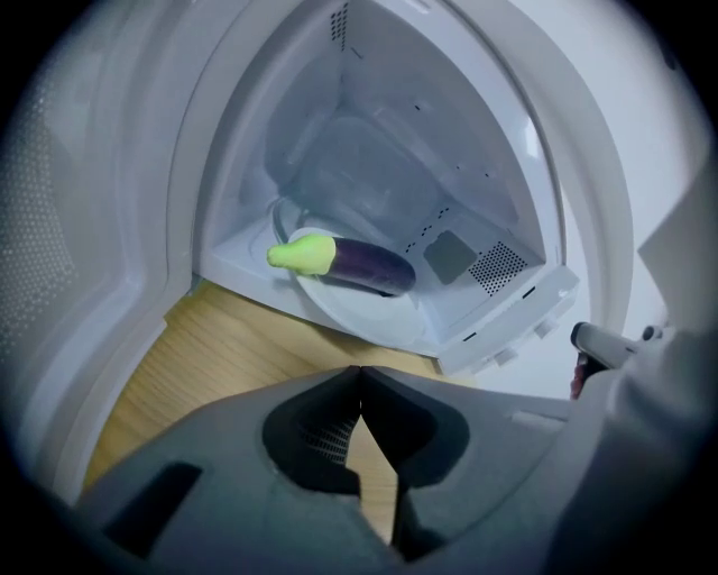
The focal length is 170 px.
* **the spot at pixel column 349, row 356 distance from viewpoint:** 6.8 in.
* **spatial distance the spot at pixel column 290, row 201 to the spot at pixel column 268, row 319:** 7.1 in.
* **shallower of the spot at pixel column 290, row 201 and the spot at pixel column 321, row 366:** The spot at pixel column 321, row 366.
* **farthest of the spot at pixel column 440, row 319 and the spot at pixel column 230, row 234:** The spot at pixel column 440, row 319.
* **d(the spot at pixel column 321, row 366, the spot at pixel column 349, row 356):** 1.4 in.
* **depth to the spot at pixel column 500, row 195:** 6.6 in.
